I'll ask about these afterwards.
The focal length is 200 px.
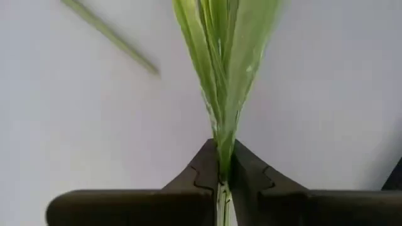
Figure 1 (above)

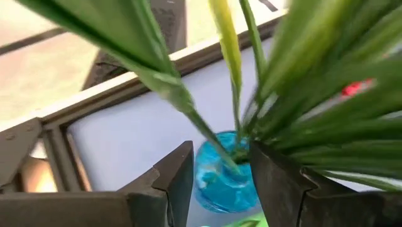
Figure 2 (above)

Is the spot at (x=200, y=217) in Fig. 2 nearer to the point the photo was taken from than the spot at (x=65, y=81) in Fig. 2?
Yes
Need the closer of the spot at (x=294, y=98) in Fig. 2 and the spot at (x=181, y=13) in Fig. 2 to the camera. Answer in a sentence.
That's the spot at (x=294, y=98) in Fig. 2.
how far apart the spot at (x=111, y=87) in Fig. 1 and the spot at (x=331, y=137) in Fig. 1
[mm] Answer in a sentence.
I'd say 183 millimetres.
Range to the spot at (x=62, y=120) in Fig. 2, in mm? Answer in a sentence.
Its depth is about 233 millimetres.
